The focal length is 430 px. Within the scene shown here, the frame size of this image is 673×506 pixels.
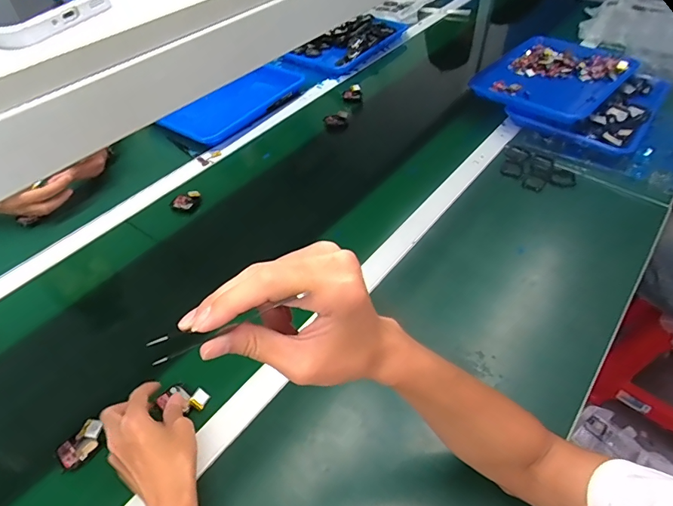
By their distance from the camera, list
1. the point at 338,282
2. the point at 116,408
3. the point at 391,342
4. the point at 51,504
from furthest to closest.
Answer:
the point at 51,504, the point at 116,408, the point at 391,342, the point at 338,282

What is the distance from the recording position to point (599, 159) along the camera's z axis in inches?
30.88

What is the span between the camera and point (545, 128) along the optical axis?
84.8 cm

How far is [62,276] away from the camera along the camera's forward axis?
1206 millimetres

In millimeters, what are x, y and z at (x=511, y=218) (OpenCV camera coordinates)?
(311, -61, 762)

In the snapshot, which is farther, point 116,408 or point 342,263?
point 116,408

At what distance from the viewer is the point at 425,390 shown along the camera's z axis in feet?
1.061

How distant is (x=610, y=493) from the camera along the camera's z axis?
322mm

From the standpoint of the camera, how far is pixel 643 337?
103.7cm

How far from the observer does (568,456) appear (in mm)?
381

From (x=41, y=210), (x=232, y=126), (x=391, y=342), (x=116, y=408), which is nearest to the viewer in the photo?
(x=391, y=342)

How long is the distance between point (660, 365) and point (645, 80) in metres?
0.898

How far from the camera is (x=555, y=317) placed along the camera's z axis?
589 mm

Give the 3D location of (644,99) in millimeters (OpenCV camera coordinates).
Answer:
(630, -314, 877)

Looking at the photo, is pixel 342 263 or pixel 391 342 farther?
pixel 391 342

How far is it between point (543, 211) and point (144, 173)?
0.769 meters

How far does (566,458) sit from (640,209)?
546mm

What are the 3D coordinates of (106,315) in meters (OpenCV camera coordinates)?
(-0.675, 0.183, 1.255)

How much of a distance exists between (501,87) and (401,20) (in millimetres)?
539

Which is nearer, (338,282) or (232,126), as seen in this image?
(338,282)

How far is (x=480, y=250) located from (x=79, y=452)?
1.993 ft

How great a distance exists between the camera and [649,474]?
325 mm

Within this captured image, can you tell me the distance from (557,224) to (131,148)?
2.730ft
